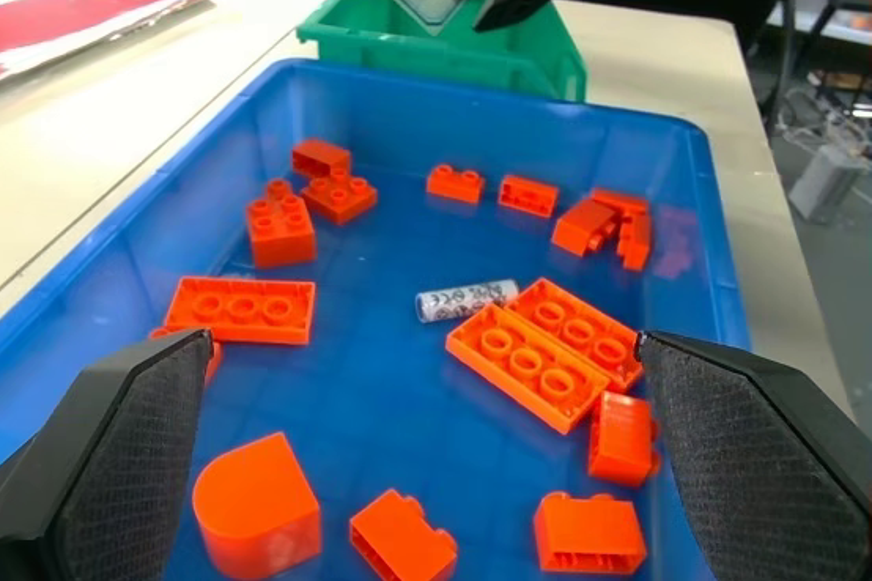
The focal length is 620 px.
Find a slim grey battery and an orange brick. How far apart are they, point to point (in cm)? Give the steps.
Slim grey battery: pixel (454, 301), depth: about 26.3 cm
Orange brick: pixel (411, 556), depth: about 18.3 cm
Gap in the image plane: about 8.0 cm
Depth gap = 26.3 - 18.3 = 8.0 cm
Distance = sqrt(gap in the image plane^2 + depth gap^2) = sqrt(8.0^2 + 8.0^2) = 11.3 cm
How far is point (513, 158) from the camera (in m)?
0.33
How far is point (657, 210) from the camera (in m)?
0.31
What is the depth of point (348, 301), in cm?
27.7
